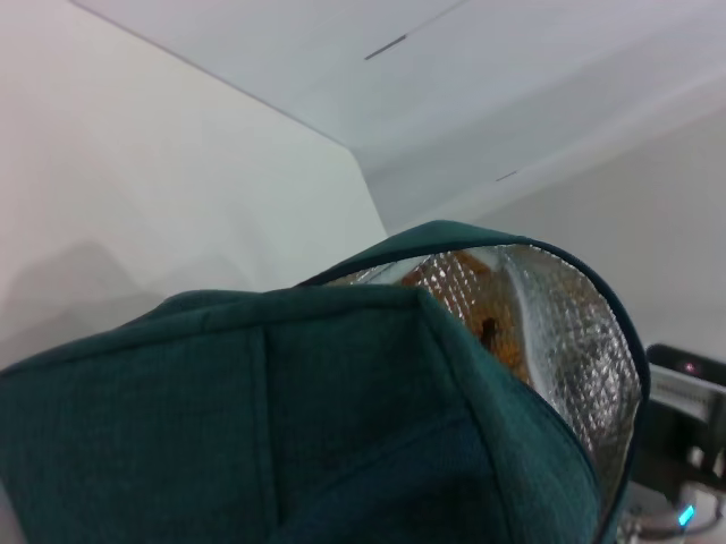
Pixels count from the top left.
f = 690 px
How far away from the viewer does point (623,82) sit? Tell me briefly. Roughly 0.93 meters from the viewpoint.
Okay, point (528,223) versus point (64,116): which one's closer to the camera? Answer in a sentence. Point (64,116) sits closer.
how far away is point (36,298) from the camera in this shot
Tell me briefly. Depth: 0.31 meters.
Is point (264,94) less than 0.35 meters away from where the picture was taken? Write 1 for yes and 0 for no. 0
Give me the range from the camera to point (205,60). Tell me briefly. Close to 0.55 meters.
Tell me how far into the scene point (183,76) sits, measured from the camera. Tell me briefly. Close to 0.53 meters.
